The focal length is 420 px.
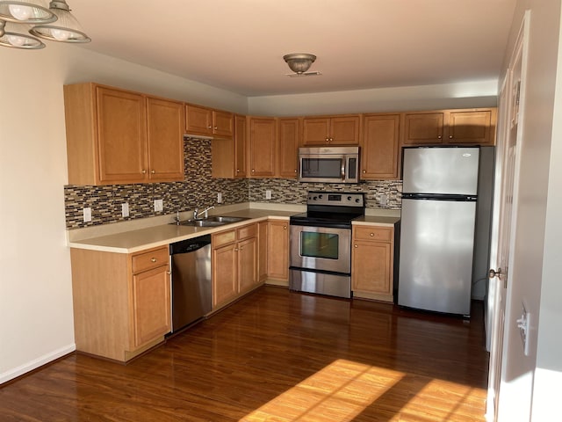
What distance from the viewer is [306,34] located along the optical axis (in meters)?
2.99

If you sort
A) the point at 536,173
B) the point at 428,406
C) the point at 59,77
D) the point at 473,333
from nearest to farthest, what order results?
the point at 536,173
the point at 428,406
the point at 59,77
the point at 473,333

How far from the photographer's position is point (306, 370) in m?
3.11

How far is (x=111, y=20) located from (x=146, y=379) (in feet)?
8.02

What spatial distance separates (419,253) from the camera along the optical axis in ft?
14.0

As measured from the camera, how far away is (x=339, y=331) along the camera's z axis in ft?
12.6

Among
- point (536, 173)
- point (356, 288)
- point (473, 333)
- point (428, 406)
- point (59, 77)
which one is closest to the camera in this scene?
point (536, 173)

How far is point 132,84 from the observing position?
3887 mm

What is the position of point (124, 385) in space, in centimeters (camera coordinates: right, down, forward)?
(-108, 120, 288)

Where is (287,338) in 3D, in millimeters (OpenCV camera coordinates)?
(58, 1122, 3701)

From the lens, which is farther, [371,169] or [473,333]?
[371,169]

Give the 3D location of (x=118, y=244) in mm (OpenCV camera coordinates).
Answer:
(-1249, 259, 3211)

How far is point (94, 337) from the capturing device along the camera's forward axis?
332 centimetres

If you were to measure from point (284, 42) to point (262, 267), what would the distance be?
9.19ft

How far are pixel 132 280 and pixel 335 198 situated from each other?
9.73 feet

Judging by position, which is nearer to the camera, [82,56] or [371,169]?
[82,56]

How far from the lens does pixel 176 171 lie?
3.98 m

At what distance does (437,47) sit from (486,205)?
1.87m

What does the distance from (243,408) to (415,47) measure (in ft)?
9.62

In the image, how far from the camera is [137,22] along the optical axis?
2.75 meters

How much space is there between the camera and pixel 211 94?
5.05 metres

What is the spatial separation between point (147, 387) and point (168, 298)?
2.70ft
